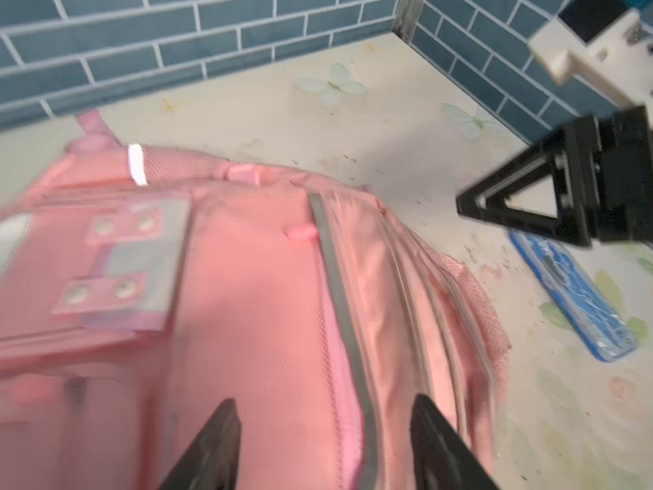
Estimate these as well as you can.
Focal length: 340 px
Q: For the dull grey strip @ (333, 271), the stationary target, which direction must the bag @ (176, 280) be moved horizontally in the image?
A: right
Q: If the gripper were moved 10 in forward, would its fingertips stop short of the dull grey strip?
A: no
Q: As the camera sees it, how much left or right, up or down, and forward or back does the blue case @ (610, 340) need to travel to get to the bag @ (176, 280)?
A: 15.9 in left, then 3.0 in up, then 4.2 in back
